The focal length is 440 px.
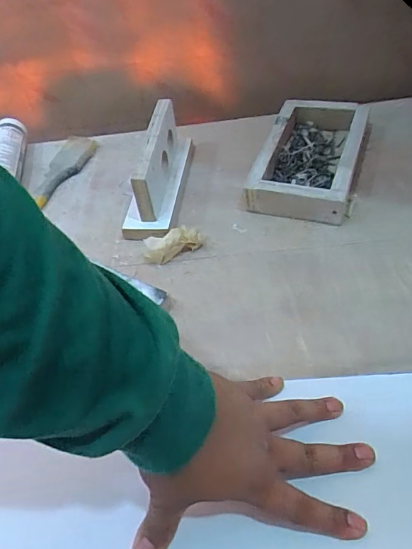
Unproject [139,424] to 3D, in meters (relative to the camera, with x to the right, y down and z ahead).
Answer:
(-0.034, 0.076, 0.222)

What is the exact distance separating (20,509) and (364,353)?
1.029 ft

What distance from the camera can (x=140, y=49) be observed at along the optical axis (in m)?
0.690

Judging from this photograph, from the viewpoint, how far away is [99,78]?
0.721 metres

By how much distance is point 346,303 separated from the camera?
44.5cm

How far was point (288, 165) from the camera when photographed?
1.905 feet

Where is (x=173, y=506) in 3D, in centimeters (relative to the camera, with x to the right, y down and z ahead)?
(-2.2, 15.2, 29.0)

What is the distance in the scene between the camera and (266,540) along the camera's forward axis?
0.306 metres

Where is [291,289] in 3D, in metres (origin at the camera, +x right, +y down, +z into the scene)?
(0.090, 0.016, 0.465)

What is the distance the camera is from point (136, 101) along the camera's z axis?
74.8 centimetres

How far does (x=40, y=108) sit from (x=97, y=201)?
27.6 centimetres

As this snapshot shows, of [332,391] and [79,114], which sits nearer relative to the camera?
[332,391]

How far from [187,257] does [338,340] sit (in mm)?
191

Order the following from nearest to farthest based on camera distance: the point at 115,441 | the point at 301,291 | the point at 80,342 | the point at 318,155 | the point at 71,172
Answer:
the point at 80,342, the point at 115,441, the point at 301,291, the point at 318,155, the point at 71,172

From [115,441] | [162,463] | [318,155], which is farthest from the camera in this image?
[318,155]

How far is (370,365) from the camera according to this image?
1.290ft

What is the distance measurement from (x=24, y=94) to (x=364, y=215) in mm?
583

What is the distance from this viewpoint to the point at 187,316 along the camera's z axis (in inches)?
17.69

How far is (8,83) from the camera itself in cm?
72.8

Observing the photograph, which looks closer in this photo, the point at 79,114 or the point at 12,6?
the point at 12,6

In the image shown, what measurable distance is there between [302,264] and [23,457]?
0.330 metres

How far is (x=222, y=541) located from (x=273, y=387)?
0.396 feet

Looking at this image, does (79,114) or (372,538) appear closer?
(372,538)
